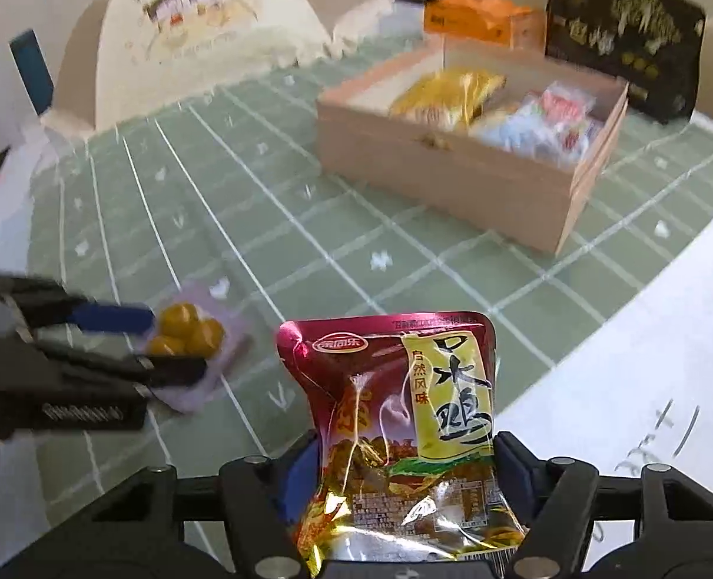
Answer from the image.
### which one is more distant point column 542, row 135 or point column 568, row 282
point column 542, row 135

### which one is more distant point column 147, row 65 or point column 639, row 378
point column 147, row 65

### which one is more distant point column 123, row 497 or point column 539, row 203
point column 539, row 203

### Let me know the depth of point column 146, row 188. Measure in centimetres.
39.8

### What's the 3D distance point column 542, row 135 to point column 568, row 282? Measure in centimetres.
13.0

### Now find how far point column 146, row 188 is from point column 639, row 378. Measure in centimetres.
44.2

